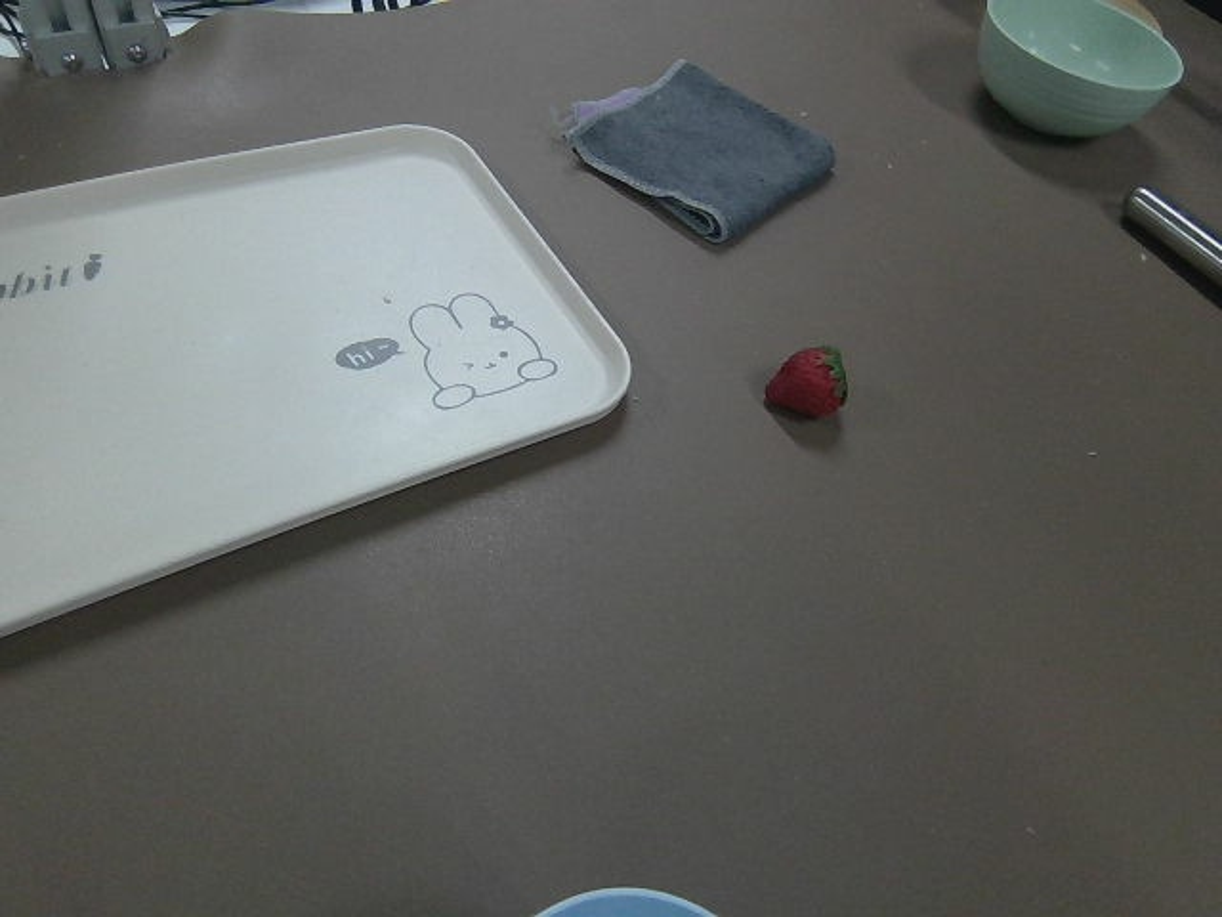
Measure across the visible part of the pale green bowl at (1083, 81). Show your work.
Actual size: about 13.0 cm
Edges: (982, 68), (1182, 68)
Size in pixels = 1182 - 982 = 200 px
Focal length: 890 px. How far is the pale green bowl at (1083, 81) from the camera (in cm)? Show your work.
Depth = focal length * actual size / size in pixels = 890 * 13.0 / 200 = 57.9 cm
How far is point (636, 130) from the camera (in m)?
0.52
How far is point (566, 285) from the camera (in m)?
0.43
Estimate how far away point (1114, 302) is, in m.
0.50
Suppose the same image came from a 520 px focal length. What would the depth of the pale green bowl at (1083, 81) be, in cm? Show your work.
Depth = focal length * actual size / size in pixels = 520 * 13.0 / 200 = 33.8 cm
